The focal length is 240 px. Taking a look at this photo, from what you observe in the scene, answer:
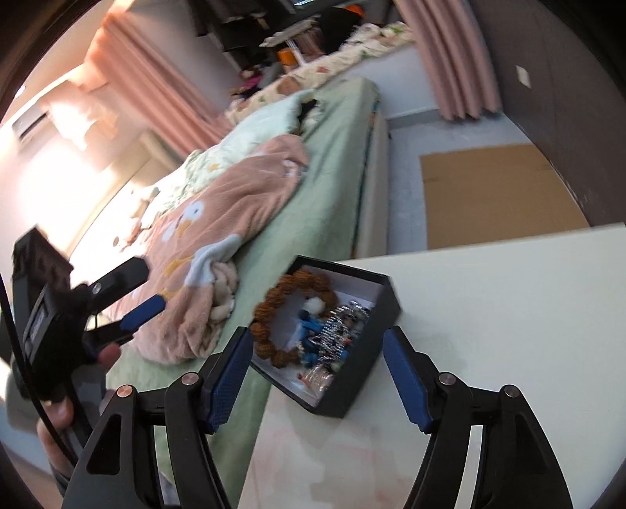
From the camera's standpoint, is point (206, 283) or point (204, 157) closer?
point (206, 283)

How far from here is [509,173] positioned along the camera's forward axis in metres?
0.72

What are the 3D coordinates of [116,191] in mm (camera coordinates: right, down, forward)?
(-1740, -683, 1479)

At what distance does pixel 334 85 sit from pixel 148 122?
1682mm

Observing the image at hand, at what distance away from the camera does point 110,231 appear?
1239 mm

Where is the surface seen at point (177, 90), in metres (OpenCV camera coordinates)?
(-1.085, -1.395, 1.246)

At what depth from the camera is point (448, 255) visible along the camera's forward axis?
22.3 cm

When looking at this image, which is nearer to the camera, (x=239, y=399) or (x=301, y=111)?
(x=239, y=399)

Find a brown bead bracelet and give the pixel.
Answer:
(274, 300)

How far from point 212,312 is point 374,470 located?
290mm

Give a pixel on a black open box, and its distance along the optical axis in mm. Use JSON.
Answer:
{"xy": [353, 364], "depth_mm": 165}

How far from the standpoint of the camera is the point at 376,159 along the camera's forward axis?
0.79 m

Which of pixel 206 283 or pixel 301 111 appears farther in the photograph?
pixel 301 111

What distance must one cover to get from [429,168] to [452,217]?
36.5 centimetres

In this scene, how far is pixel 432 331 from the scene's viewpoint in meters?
0.19

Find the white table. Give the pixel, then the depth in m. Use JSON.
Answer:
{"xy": [509, 313], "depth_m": 0.157}

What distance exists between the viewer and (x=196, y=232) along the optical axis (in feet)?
1.37

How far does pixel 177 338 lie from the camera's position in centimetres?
30.4

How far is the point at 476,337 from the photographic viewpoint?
165 mm

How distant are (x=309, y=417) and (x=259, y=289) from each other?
0.20 meters
